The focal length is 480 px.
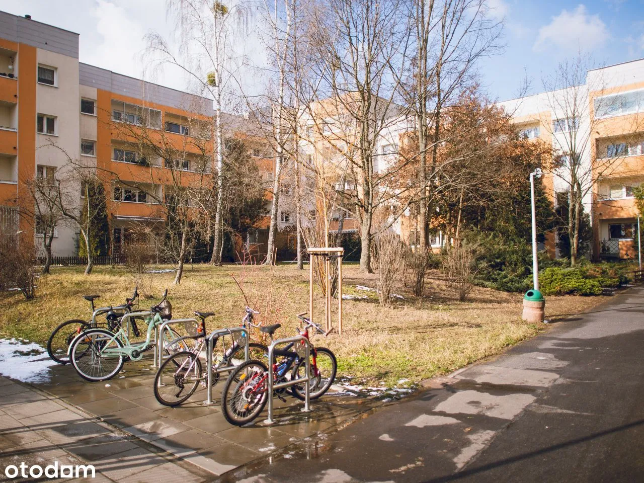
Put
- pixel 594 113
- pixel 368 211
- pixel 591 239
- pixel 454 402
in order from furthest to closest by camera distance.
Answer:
pixel 591 239 > pixel 594 113 > pixel 368 211 > pixel 454 402

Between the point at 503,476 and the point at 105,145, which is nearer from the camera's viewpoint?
the point at 503,476

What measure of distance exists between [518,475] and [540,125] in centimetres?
3643

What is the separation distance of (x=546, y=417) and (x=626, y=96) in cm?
3562

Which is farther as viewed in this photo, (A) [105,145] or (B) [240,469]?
(A) [105,145]

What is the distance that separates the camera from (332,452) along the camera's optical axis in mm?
4320

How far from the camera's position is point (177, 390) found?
558 cm

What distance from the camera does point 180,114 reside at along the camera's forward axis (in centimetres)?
2980

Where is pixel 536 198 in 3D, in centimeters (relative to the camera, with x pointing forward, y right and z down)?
(2620, 1180, -237)

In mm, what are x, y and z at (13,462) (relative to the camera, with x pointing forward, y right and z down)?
(4035, -2611, 1869)

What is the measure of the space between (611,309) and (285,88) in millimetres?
12527

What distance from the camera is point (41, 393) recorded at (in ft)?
19.6

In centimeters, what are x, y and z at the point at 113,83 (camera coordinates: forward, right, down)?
(3578, -1563, -1185)

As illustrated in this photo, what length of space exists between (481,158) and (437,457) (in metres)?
16.0

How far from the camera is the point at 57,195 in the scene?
18.2 metres

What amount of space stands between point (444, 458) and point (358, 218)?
48.3ft

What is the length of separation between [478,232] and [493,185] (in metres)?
2.30

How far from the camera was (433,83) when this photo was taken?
57.2 feet

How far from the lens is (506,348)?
8867 millimetres

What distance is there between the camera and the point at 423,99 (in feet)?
55.8

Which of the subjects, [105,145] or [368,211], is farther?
[105,145]

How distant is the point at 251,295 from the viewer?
1218cm

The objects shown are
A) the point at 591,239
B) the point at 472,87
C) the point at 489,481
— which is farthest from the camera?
the point at 591,239
